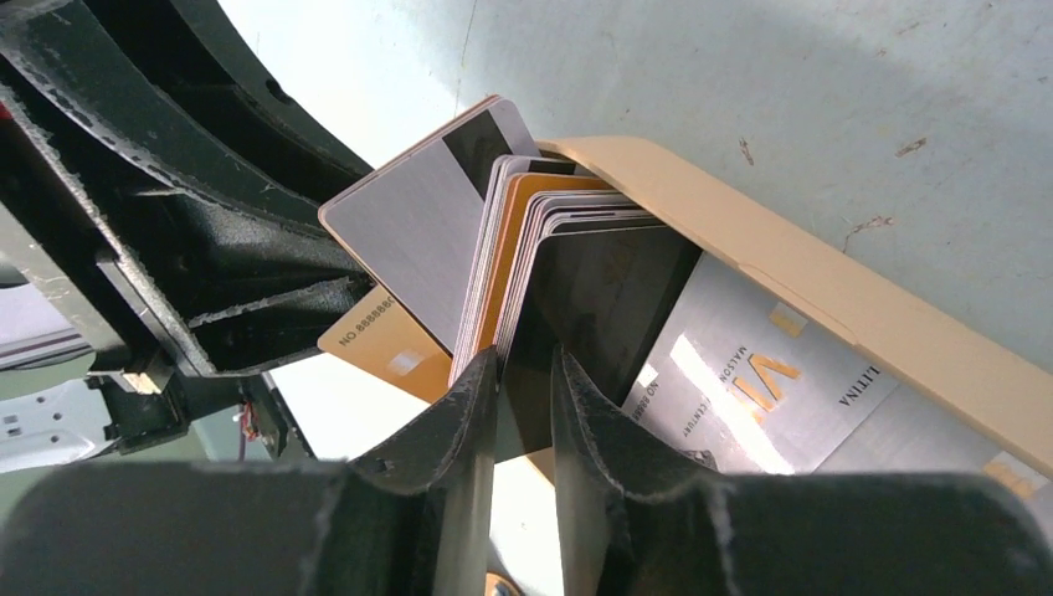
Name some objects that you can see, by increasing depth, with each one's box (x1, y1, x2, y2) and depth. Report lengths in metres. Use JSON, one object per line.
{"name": "cardboard box", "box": [540, 137, 1053, 477], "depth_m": 0.092}
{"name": "silver plastic card", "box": [818, 385, 1053, 544], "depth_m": 0.119}
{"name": "silver plastic card", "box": [319, 97, 539, 351], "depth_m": 0.133}
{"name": "silver plastic card", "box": [622, 255, 898, 474], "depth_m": 0.147}

